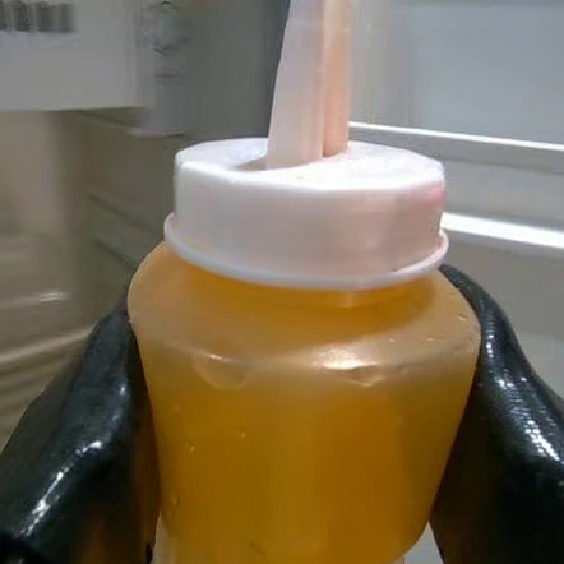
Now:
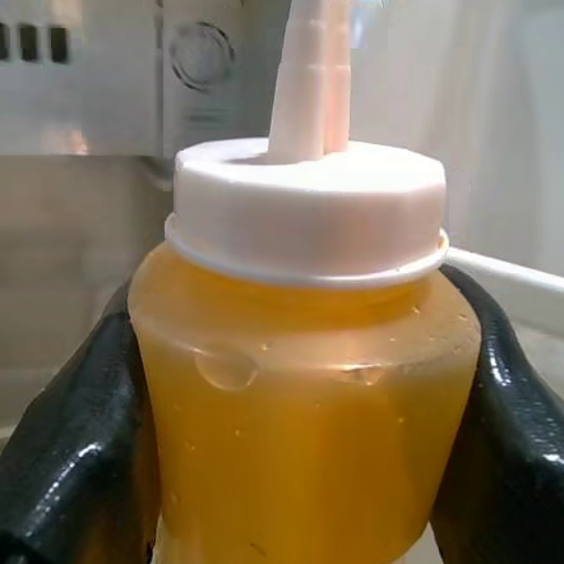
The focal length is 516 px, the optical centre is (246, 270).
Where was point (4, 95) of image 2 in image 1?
[4, 61]
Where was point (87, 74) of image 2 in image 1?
[69, 44]
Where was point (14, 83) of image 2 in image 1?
[12, 51]
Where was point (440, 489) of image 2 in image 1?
on the gripper
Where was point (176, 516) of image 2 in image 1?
on the gripper
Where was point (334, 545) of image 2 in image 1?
on the gripper
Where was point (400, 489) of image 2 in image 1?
on the gripper
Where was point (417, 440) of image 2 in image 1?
on the gripper
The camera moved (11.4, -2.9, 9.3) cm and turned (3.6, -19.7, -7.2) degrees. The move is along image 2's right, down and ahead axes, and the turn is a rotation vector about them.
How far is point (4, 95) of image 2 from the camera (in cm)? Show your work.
Match in image 1: (4, 61)
Lens distortion: small
With the camera's turn undone = (4, 61) rotated by (-3.6, 19.7, 7.2) degrees = (222, 98)
Disparity in x = 222 - 4 = 218 px
Pixels from centre = 222 - 246 = -24 px
Depth = (focal length × move right - pixels from centre × move ahead) / disparity = (516 × 11.4 - (-24) × 9.3) / 218 = (5882.4 - (-223.2)) / 218 = 6105.6 / 218 = 28.0 cm
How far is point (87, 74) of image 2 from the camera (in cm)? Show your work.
Match in image 1: (69, 44)
Lens distortion: small
With the camera's turn undone = (69, 44) rotated by (-3.6, 19.7, 7.2) degrees = (280, 83)
Disparity in x = 280 - 87 = 193 px
Pixels from centre = 280 - 246 = 34 px
Depth = (focal length × move right - pixels from centre × move ahead) / disparity = (516 × 11.4 - 34 × 9.3) / 193 = (5882.4 - 316.2) / 193 = 5566.2 / 193 = 28.8 cm
